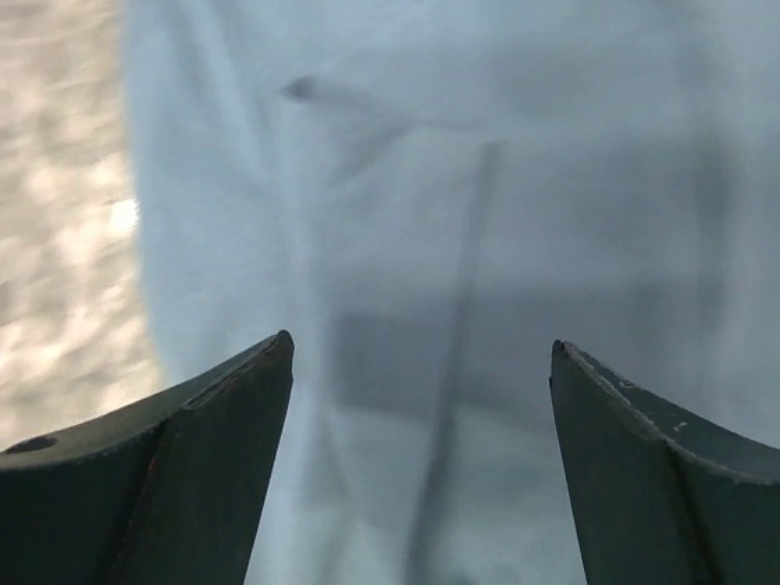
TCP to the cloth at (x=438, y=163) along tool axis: 7cm.
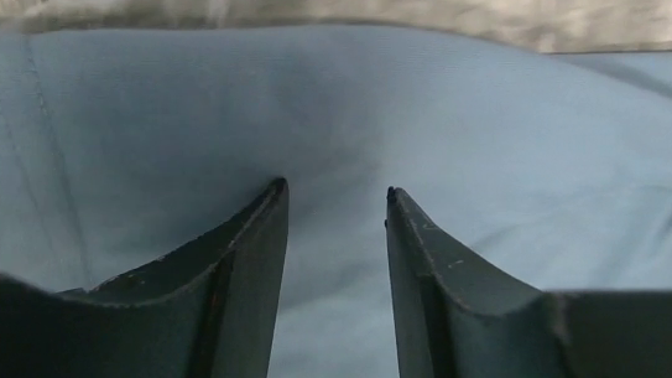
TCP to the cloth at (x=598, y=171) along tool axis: 6cm.
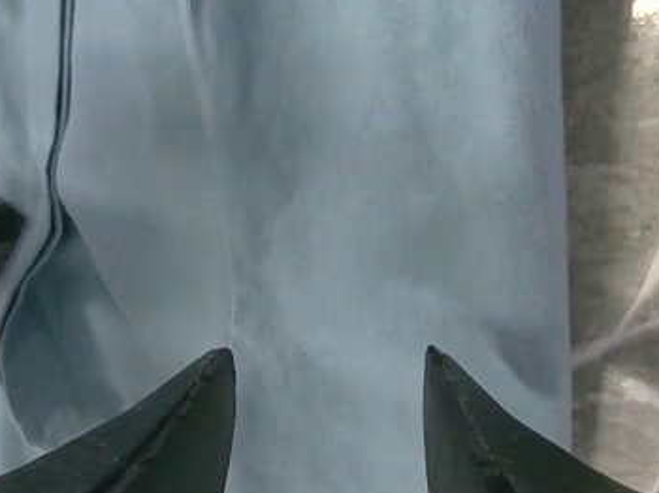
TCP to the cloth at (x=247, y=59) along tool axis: 8cm.
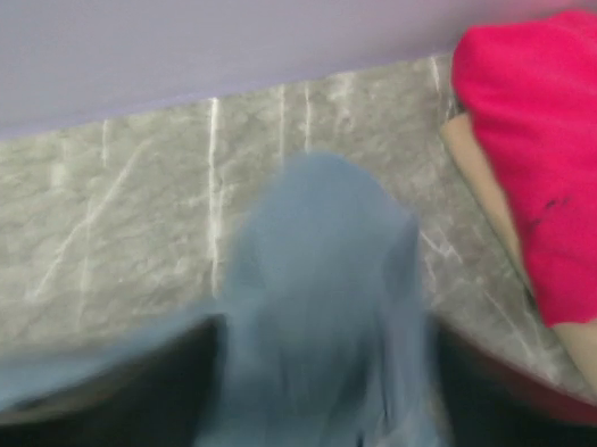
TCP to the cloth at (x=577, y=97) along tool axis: 18cm.
